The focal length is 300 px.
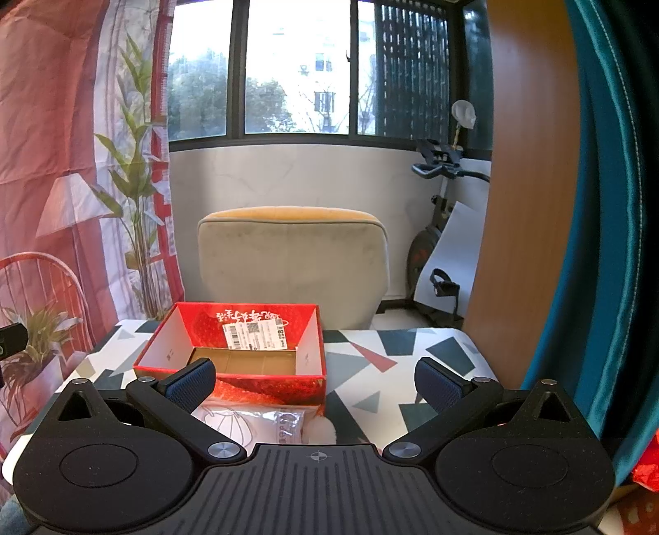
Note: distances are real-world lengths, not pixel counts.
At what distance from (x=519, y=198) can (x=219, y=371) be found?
72.8cm

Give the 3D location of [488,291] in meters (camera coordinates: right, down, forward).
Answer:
(0.429, 0.008, 0.678)

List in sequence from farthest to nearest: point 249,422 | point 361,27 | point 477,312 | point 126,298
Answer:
point 361,27, point 126,298, point 477,312, point 249,422

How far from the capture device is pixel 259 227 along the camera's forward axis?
0.589 meters

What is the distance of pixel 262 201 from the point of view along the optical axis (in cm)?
176.4

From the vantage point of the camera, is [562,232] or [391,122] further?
[391,122]

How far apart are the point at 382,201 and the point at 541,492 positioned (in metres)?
1.924

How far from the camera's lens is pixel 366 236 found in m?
0.615

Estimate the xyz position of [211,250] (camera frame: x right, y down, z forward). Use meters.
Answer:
(-0.230, -0.083, 0.654)

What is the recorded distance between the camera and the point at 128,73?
0.604 m

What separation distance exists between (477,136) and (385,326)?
136.2cm

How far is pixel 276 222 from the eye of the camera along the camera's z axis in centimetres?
58.1

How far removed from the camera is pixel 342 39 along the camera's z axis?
150.2 cm

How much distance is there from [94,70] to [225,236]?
0.591 meters

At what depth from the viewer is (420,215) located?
1.869m

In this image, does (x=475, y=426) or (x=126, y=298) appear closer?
(x=475, y=426)

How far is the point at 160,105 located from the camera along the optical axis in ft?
2.655

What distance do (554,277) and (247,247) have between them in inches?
23.98

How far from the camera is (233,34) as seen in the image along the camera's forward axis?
1.417 m

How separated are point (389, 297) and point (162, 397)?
200.8 cm

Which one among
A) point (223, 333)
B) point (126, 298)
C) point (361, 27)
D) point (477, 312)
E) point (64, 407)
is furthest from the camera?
point (361, 27)

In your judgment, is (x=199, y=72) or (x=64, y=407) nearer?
(x=64, y=407)

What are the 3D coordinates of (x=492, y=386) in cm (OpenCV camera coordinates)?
(5.4, 3.0, 7.9)
